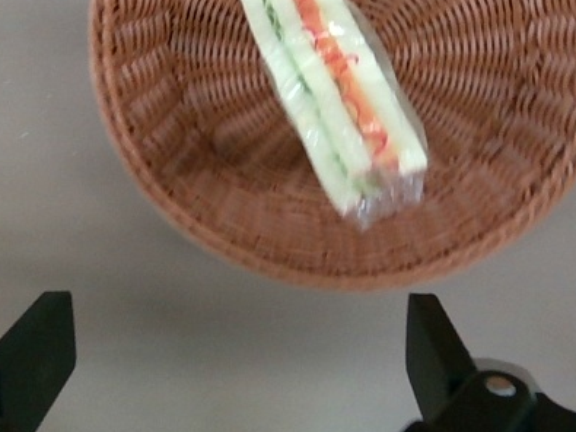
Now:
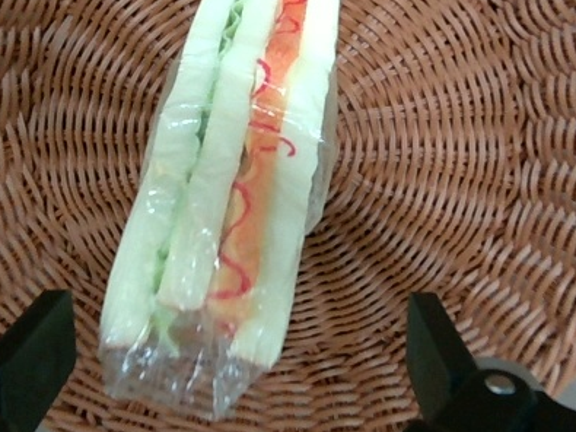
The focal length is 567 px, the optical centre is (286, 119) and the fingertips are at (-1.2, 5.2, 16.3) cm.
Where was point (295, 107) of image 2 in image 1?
[339, 35]
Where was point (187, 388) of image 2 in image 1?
[393, 204]
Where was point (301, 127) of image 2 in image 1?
[351, 43]
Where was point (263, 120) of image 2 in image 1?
[329, 56]
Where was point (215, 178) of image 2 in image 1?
[330, 104]
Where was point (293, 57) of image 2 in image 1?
[318, 11]
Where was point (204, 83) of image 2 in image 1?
[288, 62]
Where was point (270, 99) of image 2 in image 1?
[325, 43]
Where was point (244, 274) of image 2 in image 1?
[380, 134]
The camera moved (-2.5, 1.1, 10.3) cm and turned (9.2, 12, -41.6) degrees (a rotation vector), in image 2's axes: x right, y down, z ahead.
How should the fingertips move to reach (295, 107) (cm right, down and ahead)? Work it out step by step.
Match in image 1: (339, 35)
Lens distortion: small
Corrected for the turn = (339, 35) rotated by (-9.2, -12, 41.6) degrees = (240, 134)
Parallax in x = 240 - 295 = -55 px
Pixels from centre = 240 - 286 = -46 px
Depth = (focal length × move right - pixels from centre × move ahead) / parallax = (567 × (-2.5) - (-46) × 10.3) / (-55) = (-1417.5 - (-473.8)) / (-55) = -943.7 / (-55) = 17.2 cm
Right of the camera = (x - centre x) × depth / focal length = (295 - 286) × 17.2 / 567 = 0.3 cm
Down from the camera = (y - centre y) × depth / focal length = (107 - 119) × 17.2 / 567 = -0.4 cm
From the fingertips = (right, down, depth) - fingertips = (0.3, -0.4, 17.2) - (-1.2, 5.2, 16.3) = (1.5, -5.6, 0.9) cm
Between the fingers? no
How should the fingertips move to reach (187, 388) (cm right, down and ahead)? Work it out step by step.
Match in image 1: (393, 204)
Lens distortion: small
Corrected for the turn = (393, 204) rotated by (-9.2, -12, 41.6) degrees = (166, 302)
Parallax in y = 302 - 388 = -86 px
Pixels from centre = 302 - 119 = 183 px
Depth = (focal length × move down - pixels from centre × move ahead) / parallax = (567 × 1.1 - 183 × 10.3) / (-86) = (623.7 - 1884.9) / (-86) = -1261.2 / (-86) = 14.7 cm
Right of the camera = (x - centre x) × depth / focal length = (187 - 286) × 14.7 / 567 = -2.6 cm
Down from the camera = (y - centre y) × depth / focal length = (388 - 119) × 14.7 / 567 = 7.0 cm
From the fingertips = (right, down, depth) - fingertips = (-2.6, 7.0, 14.7) - (-1.2, 5.2, 16.3) = (-1.4, 1.8, -1.6) cm
Between the fingers? maybe
